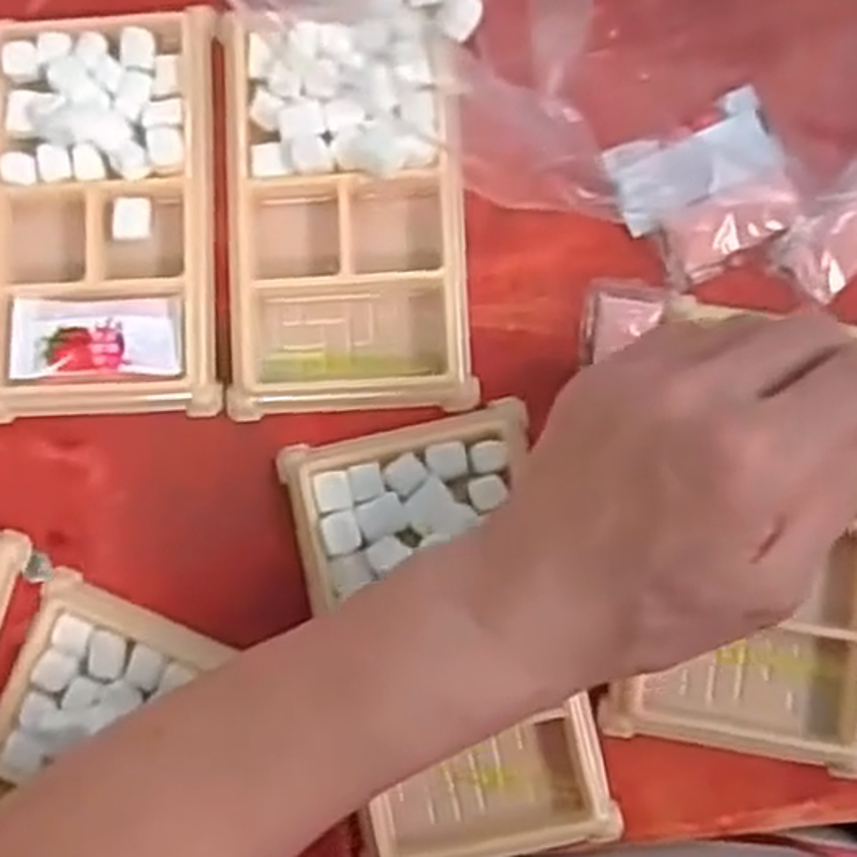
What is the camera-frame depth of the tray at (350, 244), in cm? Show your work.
Edges: (245, 17), (250, 422)
Physical size across the view ≈ 13.3 cm
Size in pixels = √((250 − 245)² + (422 − 17)²) = 405 px
Focal length ≈ 1120 px
Distance = focal length × physical size / size in pixels = 1120 × 13.3 / 405 = 36.8 cm
